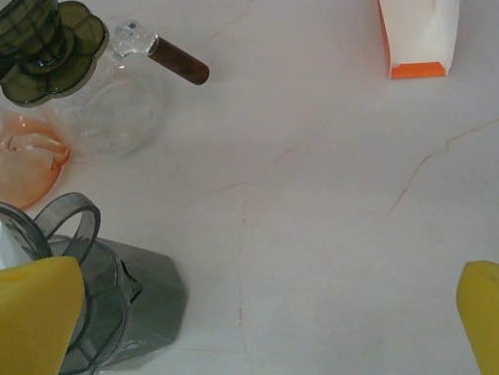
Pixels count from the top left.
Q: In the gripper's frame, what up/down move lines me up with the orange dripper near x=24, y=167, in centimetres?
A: Shift 12.5 cm down.
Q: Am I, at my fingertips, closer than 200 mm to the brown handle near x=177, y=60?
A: No
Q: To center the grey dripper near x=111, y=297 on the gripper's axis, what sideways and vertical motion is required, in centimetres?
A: Move 9.2 cm to the left and 11.0 cm down.
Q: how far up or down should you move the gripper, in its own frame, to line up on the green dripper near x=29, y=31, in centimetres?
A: Move the gripper 2.8 cm up.
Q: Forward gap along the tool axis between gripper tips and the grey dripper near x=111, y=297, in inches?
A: Estimated 3.5 in.
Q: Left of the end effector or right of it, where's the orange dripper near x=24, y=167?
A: Left for the orange dripper near x=24, y=167.
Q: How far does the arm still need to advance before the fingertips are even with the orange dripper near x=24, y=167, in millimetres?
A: About 264 mm along the axis.
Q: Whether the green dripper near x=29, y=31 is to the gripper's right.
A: No
